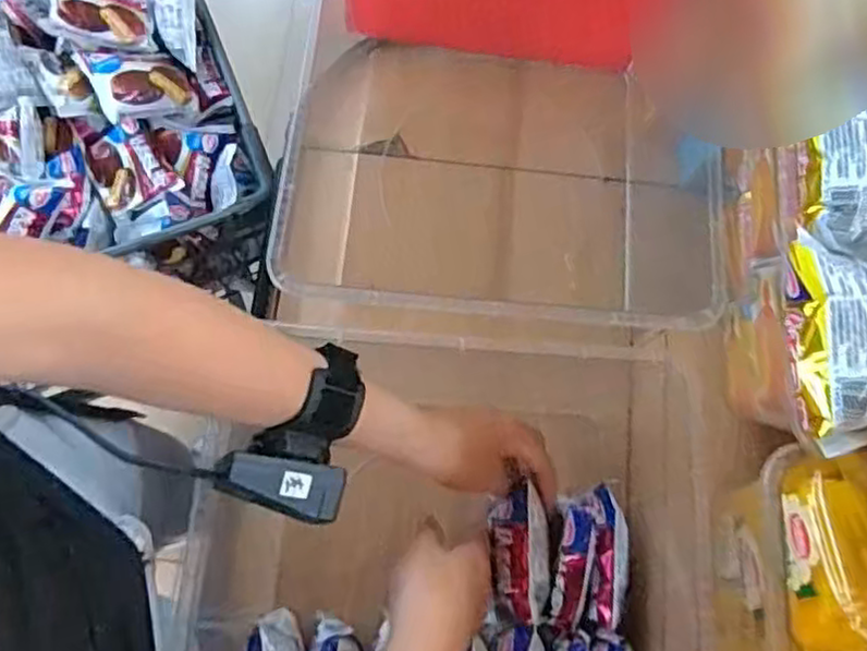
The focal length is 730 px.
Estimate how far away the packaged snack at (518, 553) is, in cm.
50.3
